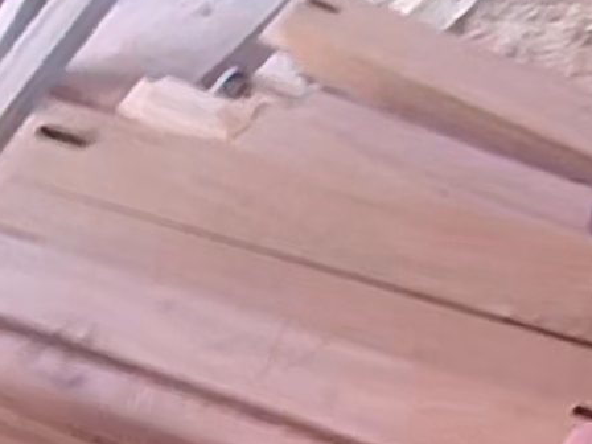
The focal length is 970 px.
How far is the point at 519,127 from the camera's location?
75.5cm

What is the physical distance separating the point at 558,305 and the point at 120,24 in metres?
0.840

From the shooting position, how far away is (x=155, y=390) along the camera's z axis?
43.6cm

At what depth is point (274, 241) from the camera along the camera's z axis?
1.773ft

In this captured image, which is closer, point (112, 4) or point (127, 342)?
point (127, 342)

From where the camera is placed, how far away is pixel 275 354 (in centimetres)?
43.8

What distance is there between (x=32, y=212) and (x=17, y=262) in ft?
0.270

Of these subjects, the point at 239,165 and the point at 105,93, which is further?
the point at 105,93

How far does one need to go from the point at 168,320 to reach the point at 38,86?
0.764 meters

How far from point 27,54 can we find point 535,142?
0.684 meters

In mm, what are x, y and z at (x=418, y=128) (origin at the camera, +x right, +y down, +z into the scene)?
(100, -76, 783)

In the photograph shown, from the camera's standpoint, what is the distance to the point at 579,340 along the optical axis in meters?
0.487

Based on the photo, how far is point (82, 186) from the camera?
57.1cm

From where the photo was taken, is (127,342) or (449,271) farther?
(449,271)

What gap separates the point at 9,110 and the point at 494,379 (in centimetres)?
80.7

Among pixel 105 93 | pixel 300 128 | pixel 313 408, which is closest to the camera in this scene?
pixel 313 408

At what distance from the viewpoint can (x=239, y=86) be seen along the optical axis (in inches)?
40.03

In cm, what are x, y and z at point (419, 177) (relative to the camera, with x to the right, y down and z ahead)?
(9.5, -3.4, 74.0)

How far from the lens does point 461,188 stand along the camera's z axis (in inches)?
28.86

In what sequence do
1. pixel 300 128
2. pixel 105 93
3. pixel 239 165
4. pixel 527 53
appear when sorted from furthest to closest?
pixel 527 53 → pixel 105 93 → pixel 300 128 → pixel 239 165

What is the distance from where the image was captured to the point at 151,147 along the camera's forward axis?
57.8 centimetres

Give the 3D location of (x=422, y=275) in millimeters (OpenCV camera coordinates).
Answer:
(68, 29, 518)

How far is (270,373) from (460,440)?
8.9 centimetres
